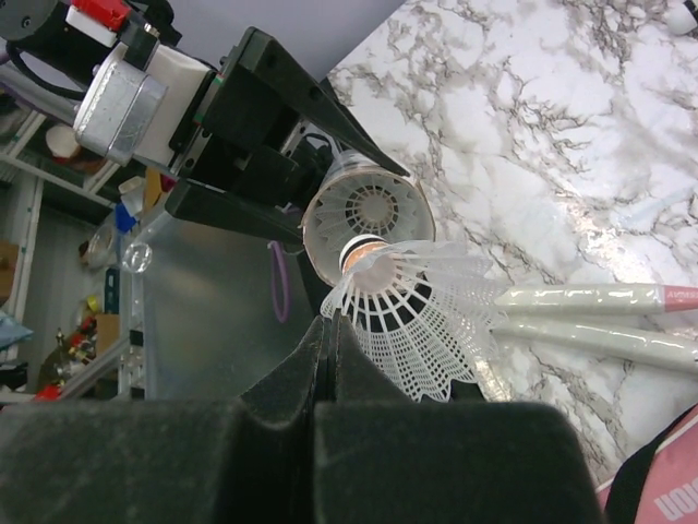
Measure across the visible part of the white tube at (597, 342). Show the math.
Physical span ~ 2.4 cm
Edges: (595, 353), (601, 325)
Span in the image = sqrt((601 - 595)**2 + (353 - 325)**2) = 29 px
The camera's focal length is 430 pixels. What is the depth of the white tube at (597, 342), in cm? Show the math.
Depth = focal length * physical span / span in the image = 430 * 2.4 / 29 = 35.6 cm
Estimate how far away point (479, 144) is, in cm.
51.3
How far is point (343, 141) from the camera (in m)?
0.268
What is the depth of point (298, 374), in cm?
9.1
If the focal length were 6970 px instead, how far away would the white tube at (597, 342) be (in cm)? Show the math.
Depth = focal length * physical span / span in the image = 6970 * 2.4 / 29 = 576.8 cm
